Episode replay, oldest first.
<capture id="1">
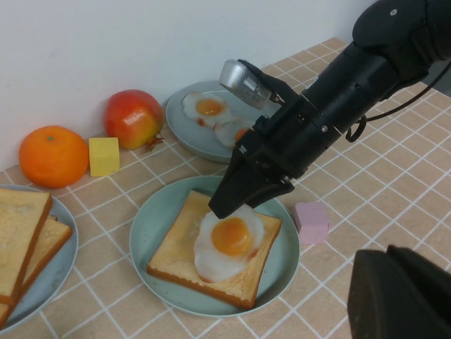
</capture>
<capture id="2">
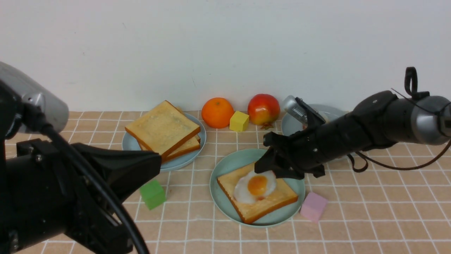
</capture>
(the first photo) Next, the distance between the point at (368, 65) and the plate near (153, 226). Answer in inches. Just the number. 11.3
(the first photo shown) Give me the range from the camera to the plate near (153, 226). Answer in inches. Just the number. 19.3
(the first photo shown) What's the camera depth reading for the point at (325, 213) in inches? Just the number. 19.3
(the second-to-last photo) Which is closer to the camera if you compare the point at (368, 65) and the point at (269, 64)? point at (368, 65)
